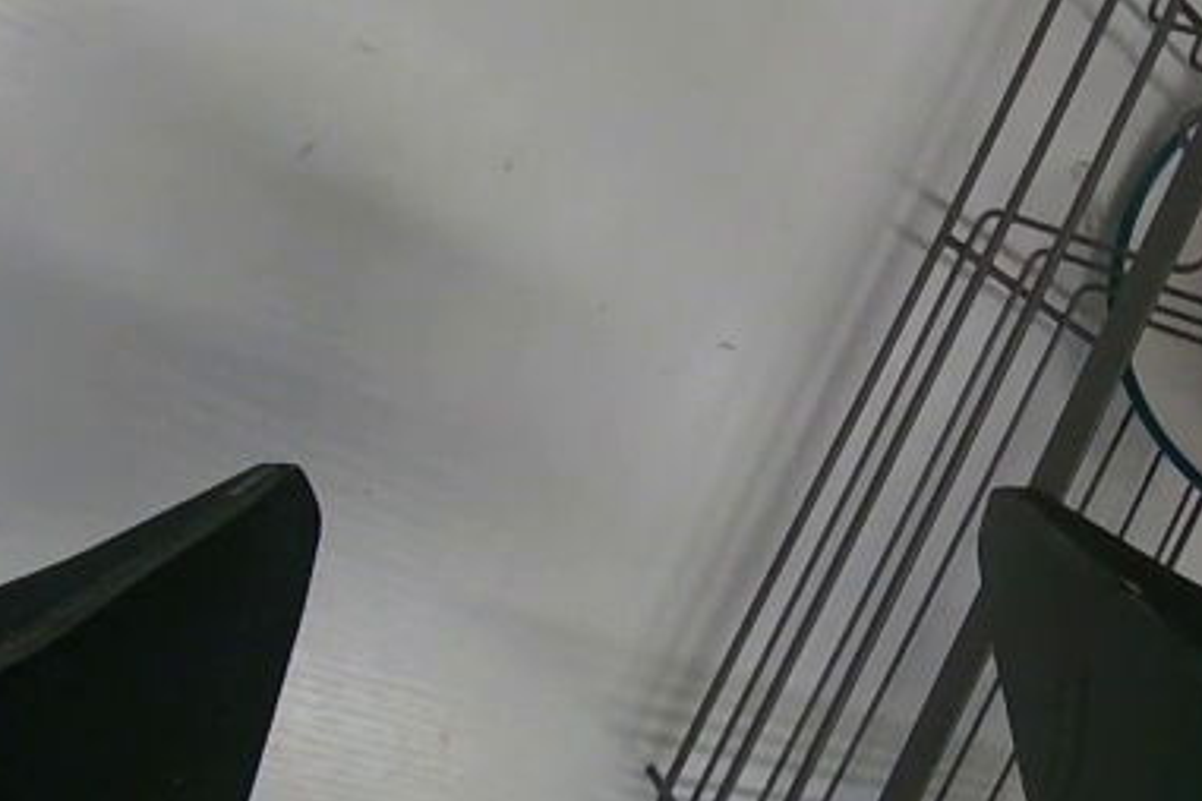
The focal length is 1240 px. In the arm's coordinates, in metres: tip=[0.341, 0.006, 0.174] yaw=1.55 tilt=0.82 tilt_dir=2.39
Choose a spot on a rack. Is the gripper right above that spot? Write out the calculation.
Rack: pixel (840, 789)
Going straight down, the gripper lands at: (244, 258)
Gap right in the image: about 0.191 m
Gap up in the image: about -0.222 m
Image right, in the arm's axes = (cos(yaw), sin(yaw)) = (cos(1.55), sin(1.55)) = (0.021, 1.000)
Image up, in the arm's axes = (-sin(yaw), cos(yaw)) = (-1.000, 0.021)
Move = gap right * image right + gap up * image up = 0.191 * (0.021, 1.000) + (-0.222) * (-1.000, 0.021) = (0.226, 0.186) m
New position = tip + move = (0.341, 0.006) + (0.226, 0.186) = (0.567, 0.192) m
Distance to move = sqrt(0.226^2 + 0.186^2) = 0.293 m
Lined up (within 0.02 m)? 0.293 >= 0.02, so no
